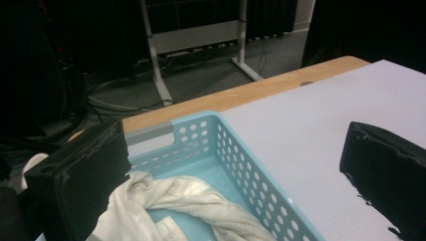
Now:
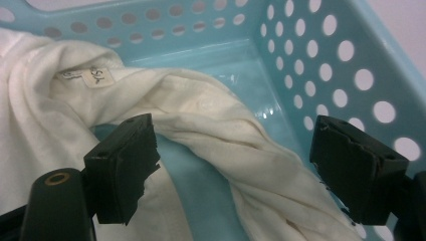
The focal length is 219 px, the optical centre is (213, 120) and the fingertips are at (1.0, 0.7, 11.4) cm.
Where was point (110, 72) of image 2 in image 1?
[150, 182]
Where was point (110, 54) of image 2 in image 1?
[148, 175]
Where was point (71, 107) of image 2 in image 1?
[136, 199]
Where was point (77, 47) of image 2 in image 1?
[135, 172]
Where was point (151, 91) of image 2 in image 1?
[169, 188]
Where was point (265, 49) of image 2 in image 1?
[221, 160]
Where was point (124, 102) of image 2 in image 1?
[157, 195]
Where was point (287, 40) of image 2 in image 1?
[227, 155]
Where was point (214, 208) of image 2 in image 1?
out of view
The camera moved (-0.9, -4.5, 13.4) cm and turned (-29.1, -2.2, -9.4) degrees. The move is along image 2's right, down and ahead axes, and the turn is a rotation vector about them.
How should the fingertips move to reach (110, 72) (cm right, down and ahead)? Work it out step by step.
In image 1: (150, 182)
Lens distortion: small
With the camera's turn undone = (150, 182) rotated by (29.1, 2.2, 9.4) degrees = (159, 58)
Shift in x = 159 - 110 = 49 px
Pixels from centre = 159 - 213 = -54 px
Depth = (focal length × move right - pixels from centre × move ahead) / shift = (219 × (-0.9) - (-54) × 13.4) / 49 = (-197.1 - (-723.6)) / 49 = 526.5 / 49 = 10.7 cm
Right of the camera = (x - centre x) × depth / focal length = (110 - 213) × 10.7 / 219 = -5.0 cm
Down from the camera = (y - centre y) × depth / focal length = (72 - 120) × 10.7 / 219 = -2.3 cm
Offset = (right, down, depth) - fingertips = (-5.0, -2.3, 10.7) - (1.0, 0.7, 11.4) = (-6.0, -3.0, -0.7) cm
Between the fingers? no
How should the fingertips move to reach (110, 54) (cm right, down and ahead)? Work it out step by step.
In image 1: (148, 175)
Lens distortion: small
With the camera's turn undone = (148, 175) rotated by (29.1, 2.2, 9.4) degrees = (157, 51)
Shift in x = 157 - 110 = 47 px
Pixels from centre = 157 - 213 = -56 px
Depth = (focal length × move right - pixels from centre × move ahead) / shift = (219 × (-0.9) - (-56) × 13.4) / 47 = (-197.1 - (-750.4)) / 47 = 553.3 / 47 = 11.8 cm
Right of the camera = (x - centre x) × depth / focal length = (110 - 213) × 11.8 / 219 = -5.5 cm
Down from the camera = (y - centre y) × depth / focal length = (54 - 120) × 11.8 / 219 = -3.6 cm
Offset = (right, down, depth) - fingertips = (-5.5, -3.6, 11.8) - (1.0, 0.7, 11.4) = (-6.5, -4.3, 0.4) cm
Between the fingers? no
